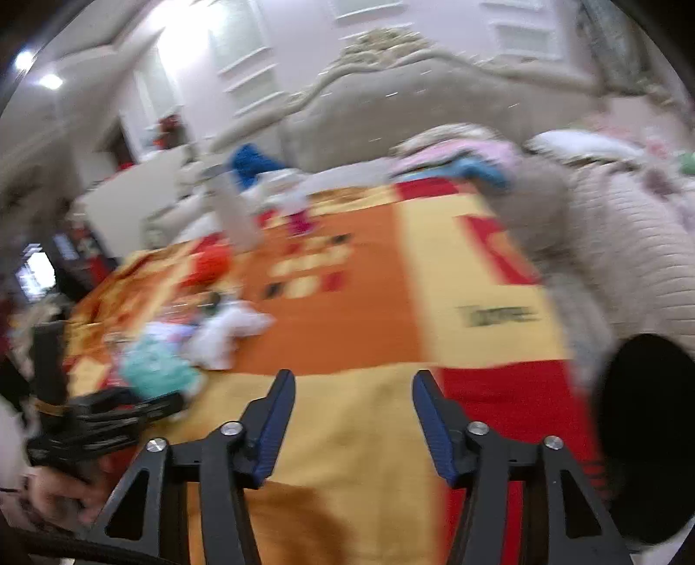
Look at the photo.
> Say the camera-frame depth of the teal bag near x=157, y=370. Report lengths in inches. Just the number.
8.1
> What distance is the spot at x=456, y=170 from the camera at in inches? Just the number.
31.5
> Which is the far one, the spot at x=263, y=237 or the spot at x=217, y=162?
spot at x=217, y=162
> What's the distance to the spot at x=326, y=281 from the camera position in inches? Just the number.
11.7
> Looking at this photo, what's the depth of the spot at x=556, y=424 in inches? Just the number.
4.6
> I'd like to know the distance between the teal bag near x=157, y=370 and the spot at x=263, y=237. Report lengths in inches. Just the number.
13.4
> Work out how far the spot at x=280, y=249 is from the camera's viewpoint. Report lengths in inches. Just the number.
16.3
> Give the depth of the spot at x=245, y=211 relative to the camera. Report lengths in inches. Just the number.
17.0
